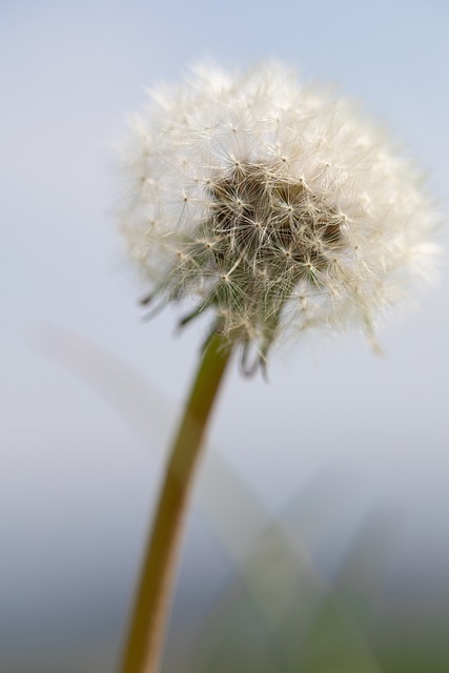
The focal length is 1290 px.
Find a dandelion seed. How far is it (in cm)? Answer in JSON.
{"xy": [271, 206], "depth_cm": 15.8}
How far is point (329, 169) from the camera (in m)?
0.161
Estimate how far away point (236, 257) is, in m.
0.159
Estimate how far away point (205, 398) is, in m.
0.152
